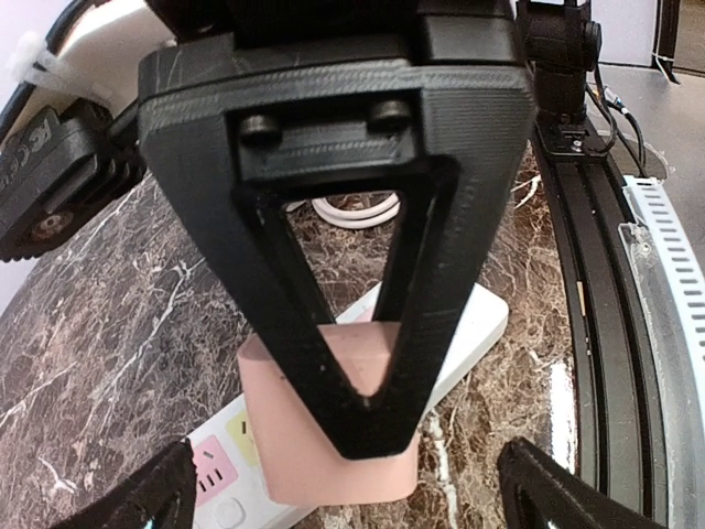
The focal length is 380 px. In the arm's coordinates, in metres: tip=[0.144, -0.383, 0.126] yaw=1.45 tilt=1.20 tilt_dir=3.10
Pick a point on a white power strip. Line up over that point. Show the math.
White power strip: at (469, 332)
Spot straight below the gripper: (352, 466)
Offset right in the picture: about 0.052 m
Offset up in the picture: about 0.090 m
Picture right, in the arm's axes = (cos(yaw), sin(yaw)) = (cos(1.45), sin(1.45)) = (0.121, 0.993)
Picture up, in the arm's axes = (-sin(yaw), cos(yaw)) = (-0.993, 0.121)
Move = offset right * picture right + offset up * picture up = 0.052 * (0.121, 0.993) + 0.090 * (-0.993, 0.121) = (-0.083, 0.063) m
Target = tip + move = (0.144, -0.383) + (-0.083, 0.063) = (0.061, -0.320) m
Length of the move = sqrt((-0.083)^2 + 0.063^2) = 0.104 m
Lined up already (within 0.02 m)? 0.104 >= 0.02, so no
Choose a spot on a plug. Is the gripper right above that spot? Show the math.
Plug: at (289, 446)
Spot straight below the gripper: (352, 466)
Offset right in the picture: about -0.011 m
Offset up in the picture: about 0.001 m
Picture right, in the arm's axes = (cos(yaw), sin(yaw)) = (cos(1.45), sin(1.45)) = (0.121, 0.993)
Picture up, in the arm's axes = (-sin(yaw), cos(yaw)) = (-0.993, 0.121)
Move = offset right * picture right + offset up * picture up = -0.011 * (0.121, 0.993) + 0.001 * (-0.993, 0.121) = (-0.002, -0.011) m
Target = tip + move = (0.144, -0.383) + (-0.002, -0.011) = (0.142, -0.394) m
Length of the move = sqrt((-0.002)^2 + (-0.011)^2) = 0.011 m
Lined up (within 0.02 m)? 0.011 < 0.02, so yes
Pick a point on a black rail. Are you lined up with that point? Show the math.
Black rail: at (596, 255)
Spot straight below the gripper: (352, 466)
Offset right in the picture: about 0.172 m
Offset up in the picture: about 0.151 m
Picture right, in the arm's axes = (cos(yaw), sin(yaw)) = (cos(1.45), sin(1.45)) = (0.121, 0.993)
Picture up, in the arm's axes = (-sin(yaw), cos(yaw)) = (-0.993, 0.121)
Move = offset right * picture right + offset up * picture up = 0.172 * (0.121, 0.993) + 0.151 * (-0.993, 0.121) = (-0.129, 0.189) m
Target = tip + move = (0.144, -0.383) + (-0.129, 0.189) = (0.015, -0.194) m
Length of the move = sqrt((-0.129)^2 + 0.189^2) = 0.229 m
Lined up (within 0.02 m)? 0.229 >= 0.02, so no
